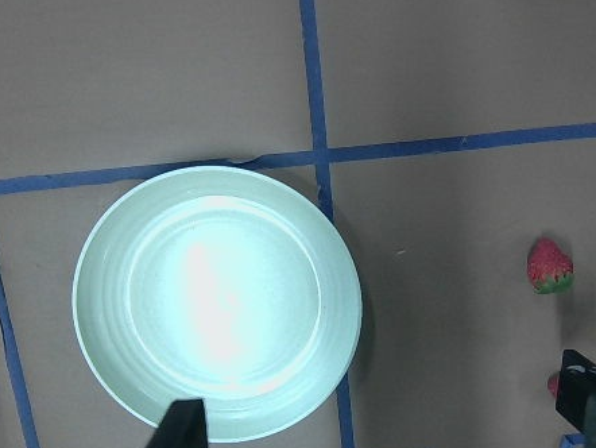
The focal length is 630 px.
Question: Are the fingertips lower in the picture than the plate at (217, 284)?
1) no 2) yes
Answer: 2) yes

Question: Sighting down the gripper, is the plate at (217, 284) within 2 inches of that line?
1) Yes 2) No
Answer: 2) No

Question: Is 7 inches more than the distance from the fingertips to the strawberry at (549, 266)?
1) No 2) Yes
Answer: 1) No

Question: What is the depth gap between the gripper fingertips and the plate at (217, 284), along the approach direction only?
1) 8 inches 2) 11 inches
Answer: 2) 11 inches

